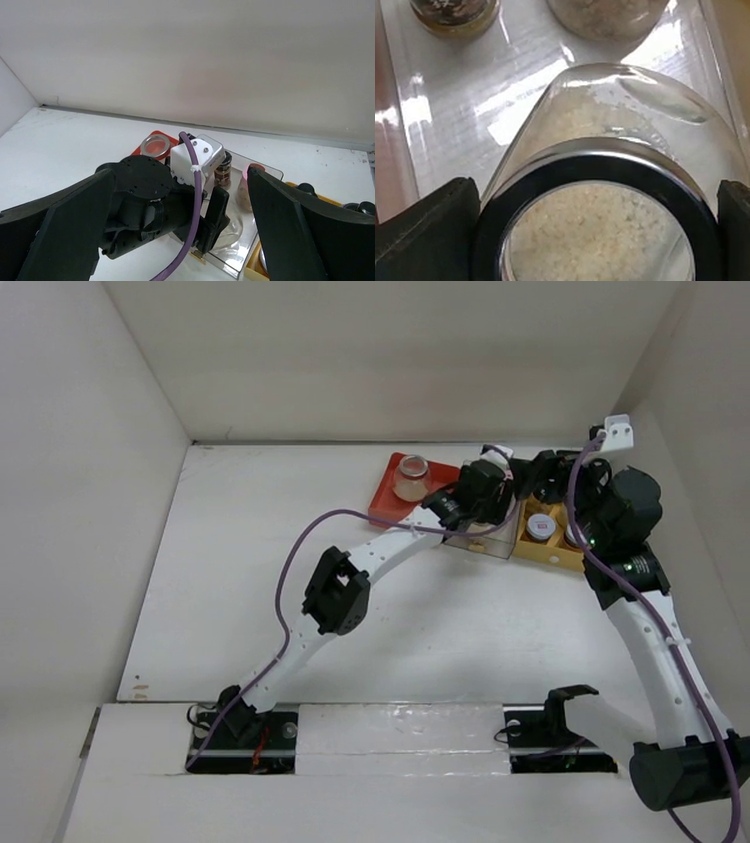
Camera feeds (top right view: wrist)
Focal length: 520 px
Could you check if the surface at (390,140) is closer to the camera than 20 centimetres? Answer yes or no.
No.
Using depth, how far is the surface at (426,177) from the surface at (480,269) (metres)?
0.124
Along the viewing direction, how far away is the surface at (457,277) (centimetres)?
12.1
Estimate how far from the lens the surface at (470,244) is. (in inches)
5.2
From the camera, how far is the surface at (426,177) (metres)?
0.245
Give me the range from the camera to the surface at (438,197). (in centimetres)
13.0
